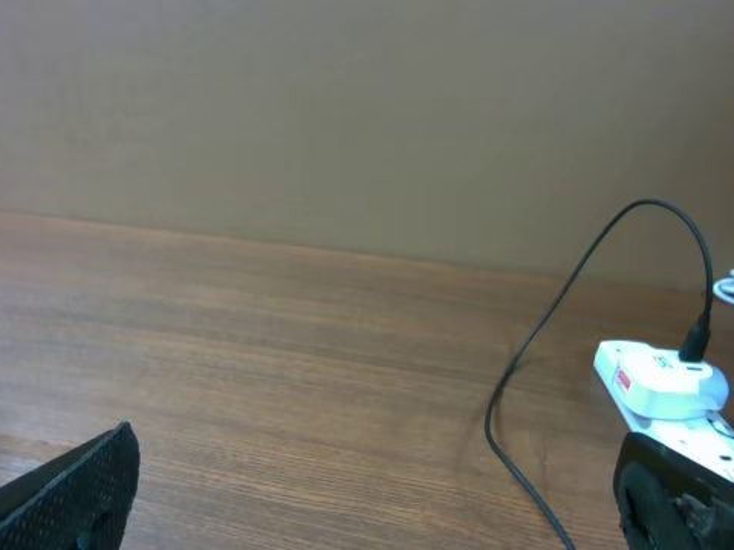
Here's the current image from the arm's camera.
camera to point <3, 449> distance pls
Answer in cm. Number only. 32.6
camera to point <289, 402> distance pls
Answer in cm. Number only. 37.9
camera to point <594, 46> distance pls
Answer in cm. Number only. 49.7
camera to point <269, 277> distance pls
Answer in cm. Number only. 56.5
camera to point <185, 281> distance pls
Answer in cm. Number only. 54.9
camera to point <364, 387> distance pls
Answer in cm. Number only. 39.7
